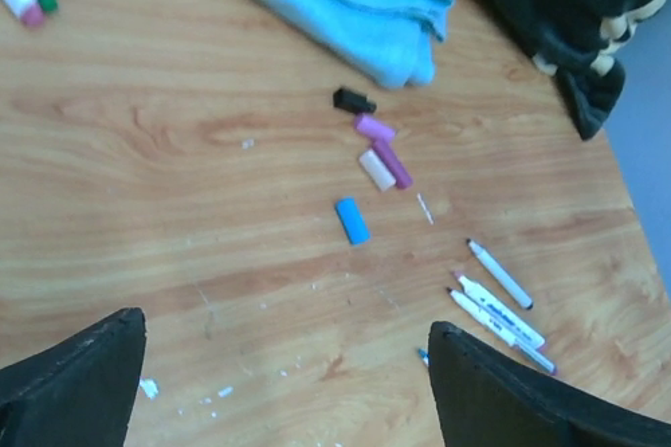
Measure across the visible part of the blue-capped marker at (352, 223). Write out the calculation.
Real span ≈ 3.1 cm
Edges: (342, 199), (361, 242)
Apparent span = √((361 - 342)² + (242 - 199)²) = 47 px
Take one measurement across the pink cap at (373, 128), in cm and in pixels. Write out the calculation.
Real span ≈ 3.2 cm
Edges: (355, 118), (391, 139)
Apparent span = √((391 - 355)² + (139 - 118)²) = 42 px
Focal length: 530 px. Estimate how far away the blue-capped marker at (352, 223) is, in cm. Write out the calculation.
Distance from the camera = focal length × real span / apparent span = 530 × 3.1 / 47 = 35.0 cm
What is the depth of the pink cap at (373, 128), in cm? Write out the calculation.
Distance from the camera = focal length × real span / apparent span = 530 × 3.2 / 42 = 40.4 cm
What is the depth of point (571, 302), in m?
0.488
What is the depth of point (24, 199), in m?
0.248
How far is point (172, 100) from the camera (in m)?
0.308
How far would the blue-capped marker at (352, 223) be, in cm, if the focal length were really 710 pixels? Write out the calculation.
Distance from the camera = focal length × real span / apparent span = 710 × 3.1 / 47 = 46.8 cm
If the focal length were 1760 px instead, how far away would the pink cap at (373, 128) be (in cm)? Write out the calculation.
Distance from the camera = focal length × real span / apparent span = 1760 × 3.2 / 42 = 134.1 cm
